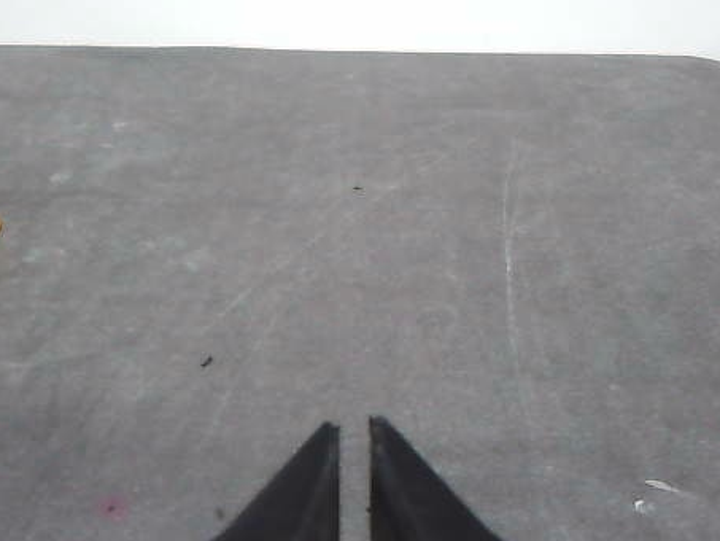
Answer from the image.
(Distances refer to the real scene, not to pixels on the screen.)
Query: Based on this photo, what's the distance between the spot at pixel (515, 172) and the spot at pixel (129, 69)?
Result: Going straight from the spot at pixel (515, 172) to the spot at pixel (129, 69) covers 14.0 inches.
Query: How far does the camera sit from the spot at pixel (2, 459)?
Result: From the viewpoint of this photo, the spot at pixel (2, 459) is 10.3 inches away.
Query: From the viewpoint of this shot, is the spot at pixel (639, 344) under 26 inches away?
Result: yes
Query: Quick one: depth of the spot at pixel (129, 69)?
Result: The distance from the camera to the spot at pixel (129, 69) is 24.7 inches.
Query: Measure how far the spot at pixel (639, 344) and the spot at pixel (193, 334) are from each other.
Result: The segment joining the spot at pixel (639, 344) and the spot at pixel (193, 334) has a length of 8.0 inches.
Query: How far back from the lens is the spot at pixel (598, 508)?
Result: The estimated depth of the spot at pixel (598, 508) from the camera is 10.0 inches.
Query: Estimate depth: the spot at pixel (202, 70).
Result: The range from the camera to the spot at pixel (202, 70) is 24.8 inches.
